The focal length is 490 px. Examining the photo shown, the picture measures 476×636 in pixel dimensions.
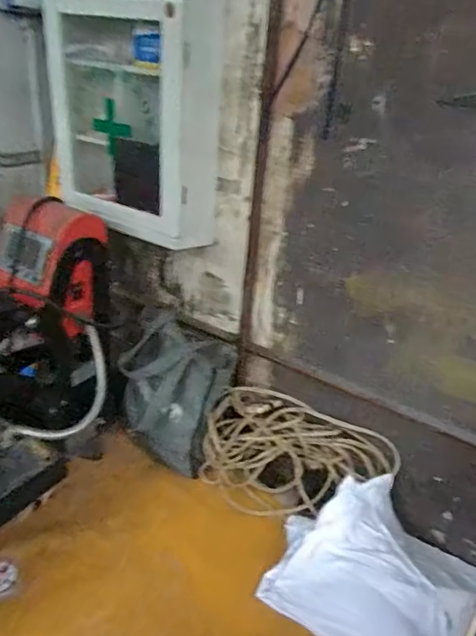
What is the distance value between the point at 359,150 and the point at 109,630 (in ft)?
2.635

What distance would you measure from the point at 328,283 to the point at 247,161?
254mm

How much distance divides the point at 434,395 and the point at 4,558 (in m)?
0.752

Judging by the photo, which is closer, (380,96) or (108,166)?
(380,96)

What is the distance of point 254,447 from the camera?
3.155 ft

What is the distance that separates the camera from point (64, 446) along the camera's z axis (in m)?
0.943

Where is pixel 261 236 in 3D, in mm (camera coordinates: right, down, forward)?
(42, -147, 886)

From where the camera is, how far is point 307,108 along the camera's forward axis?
0.762m

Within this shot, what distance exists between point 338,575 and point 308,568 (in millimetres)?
48

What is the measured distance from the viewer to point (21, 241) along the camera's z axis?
803 mm

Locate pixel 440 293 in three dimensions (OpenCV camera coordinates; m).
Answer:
(0.310, -0.038, 0.754)

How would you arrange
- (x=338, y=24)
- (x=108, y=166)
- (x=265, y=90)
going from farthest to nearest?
1. (x=108, y=166)
2. (x=265, y=90)
3. (x=338, y=24)

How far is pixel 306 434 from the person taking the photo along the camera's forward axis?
3.019 ft

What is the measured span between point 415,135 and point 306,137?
0.558 ft

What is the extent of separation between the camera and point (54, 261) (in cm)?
79.7

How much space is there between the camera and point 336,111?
0.729m

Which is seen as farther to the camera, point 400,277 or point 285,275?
point 285,275

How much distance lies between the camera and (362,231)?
2.600ft

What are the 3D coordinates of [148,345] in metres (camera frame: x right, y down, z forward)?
(-0.171, 0.053, 0.935)

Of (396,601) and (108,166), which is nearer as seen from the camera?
(396,601)

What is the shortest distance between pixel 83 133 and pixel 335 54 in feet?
1.487

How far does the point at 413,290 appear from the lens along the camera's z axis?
781 millimetres

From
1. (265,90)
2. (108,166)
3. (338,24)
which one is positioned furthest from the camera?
(108,166)
